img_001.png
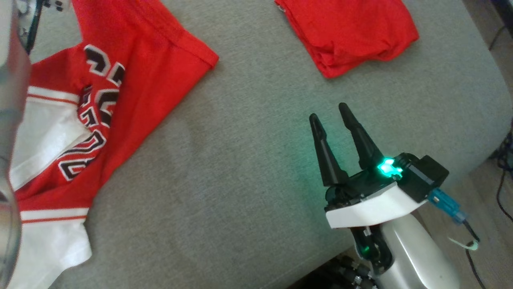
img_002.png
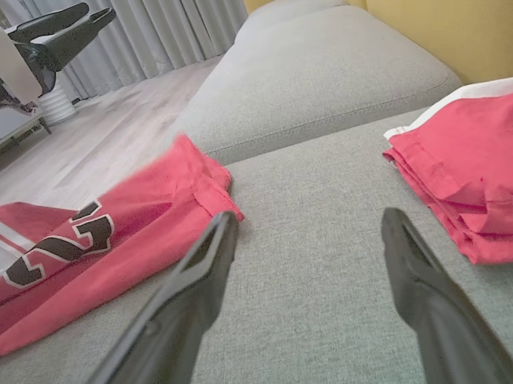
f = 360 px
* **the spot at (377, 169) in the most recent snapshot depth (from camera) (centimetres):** 29
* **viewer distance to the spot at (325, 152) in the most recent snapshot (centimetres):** 36
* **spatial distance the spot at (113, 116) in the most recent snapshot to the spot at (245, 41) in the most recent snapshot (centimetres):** 174
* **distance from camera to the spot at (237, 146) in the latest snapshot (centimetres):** 58
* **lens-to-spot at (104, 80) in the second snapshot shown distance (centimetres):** 375
